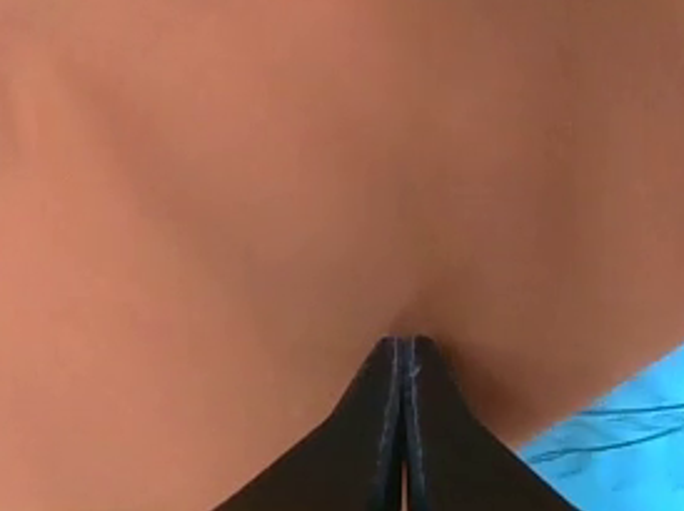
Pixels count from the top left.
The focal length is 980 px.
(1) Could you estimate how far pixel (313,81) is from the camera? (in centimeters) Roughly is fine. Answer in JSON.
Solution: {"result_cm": 14}
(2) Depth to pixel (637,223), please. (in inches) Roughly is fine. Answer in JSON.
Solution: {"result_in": 5}
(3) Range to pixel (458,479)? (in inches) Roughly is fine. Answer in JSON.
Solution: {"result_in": 4}
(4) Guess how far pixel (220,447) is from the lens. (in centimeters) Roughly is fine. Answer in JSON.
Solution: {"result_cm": 16}
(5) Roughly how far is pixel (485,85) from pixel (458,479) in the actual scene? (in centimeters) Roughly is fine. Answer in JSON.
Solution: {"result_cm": 6}
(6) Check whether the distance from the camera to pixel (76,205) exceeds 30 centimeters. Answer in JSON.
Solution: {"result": false}
